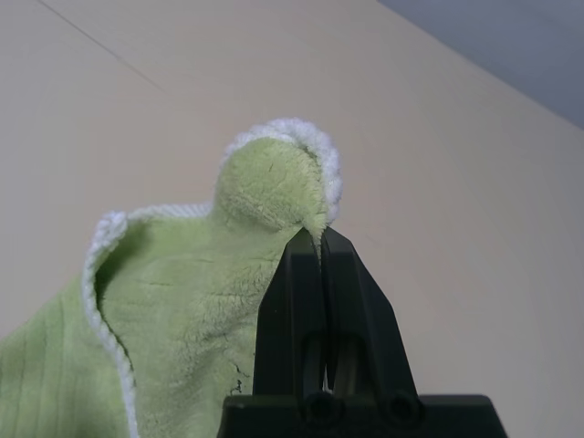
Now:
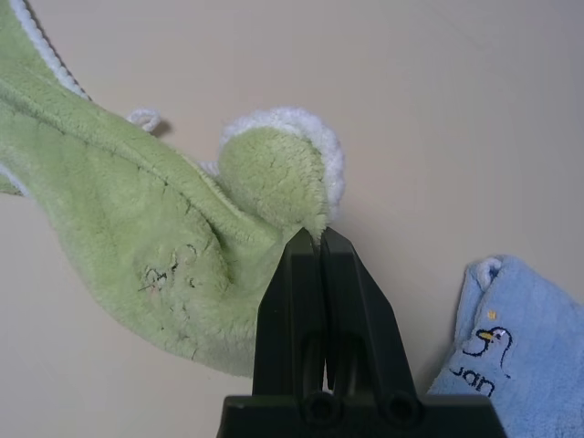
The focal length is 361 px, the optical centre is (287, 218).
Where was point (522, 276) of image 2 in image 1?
out of view
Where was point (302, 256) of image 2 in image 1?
on the gripper
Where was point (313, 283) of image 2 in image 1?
on the gripper
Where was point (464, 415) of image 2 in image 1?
on the gripper
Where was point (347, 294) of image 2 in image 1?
on the gripper
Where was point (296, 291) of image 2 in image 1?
on the gripper
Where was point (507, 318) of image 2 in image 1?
out of view
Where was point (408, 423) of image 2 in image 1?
on the gripper
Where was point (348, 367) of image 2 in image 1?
on the gripper
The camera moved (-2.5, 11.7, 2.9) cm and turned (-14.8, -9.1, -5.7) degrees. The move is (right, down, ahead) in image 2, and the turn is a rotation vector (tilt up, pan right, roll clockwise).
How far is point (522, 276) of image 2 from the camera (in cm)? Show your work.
In image 1: out of view, so can't triangulate
Depth: about 24.0 cm
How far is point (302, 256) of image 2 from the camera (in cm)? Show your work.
In image 1: it moves with the camera, so can't triangulate
Depth: about 10.4 cm
